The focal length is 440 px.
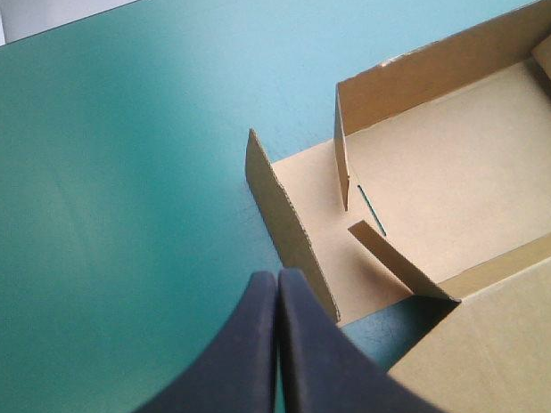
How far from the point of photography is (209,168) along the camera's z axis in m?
0.485

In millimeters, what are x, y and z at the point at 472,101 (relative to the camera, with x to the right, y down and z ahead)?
(213, -114, 478)

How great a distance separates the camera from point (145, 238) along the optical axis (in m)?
0.466

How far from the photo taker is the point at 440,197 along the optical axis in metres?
0.449

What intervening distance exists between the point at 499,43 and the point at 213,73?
30.7 centimetres

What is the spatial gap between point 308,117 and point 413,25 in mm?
172

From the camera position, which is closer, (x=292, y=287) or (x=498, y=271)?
(x=292, y=287)

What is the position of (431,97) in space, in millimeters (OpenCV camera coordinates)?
(168, -119, 476)

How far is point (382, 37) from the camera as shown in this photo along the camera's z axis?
517 millimetres

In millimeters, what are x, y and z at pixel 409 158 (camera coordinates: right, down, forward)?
(141, -50, 465)

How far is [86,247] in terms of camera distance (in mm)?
469

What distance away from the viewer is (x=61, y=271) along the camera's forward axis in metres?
0.463

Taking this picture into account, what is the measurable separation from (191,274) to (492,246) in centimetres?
29.5

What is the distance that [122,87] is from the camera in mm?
531

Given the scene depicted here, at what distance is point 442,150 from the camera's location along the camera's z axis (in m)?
0.464

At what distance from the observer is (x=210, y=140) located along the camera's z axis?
497 millimetres

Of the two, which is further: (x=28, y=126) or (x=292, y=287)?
(x=28, y=126)

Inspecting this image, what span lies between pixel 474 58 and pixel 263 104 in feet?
0.732

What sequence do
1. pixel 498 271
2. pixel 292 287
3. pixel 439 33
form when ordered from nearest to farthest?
pixel 292 287 → pixel 498 271 → pixel 439 33

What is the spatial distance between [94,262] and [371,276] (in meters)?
0.283

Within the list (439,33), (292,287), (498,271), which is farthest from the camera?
(439,33)

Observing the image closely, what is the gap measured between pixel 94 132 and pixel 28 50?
0.165 meters
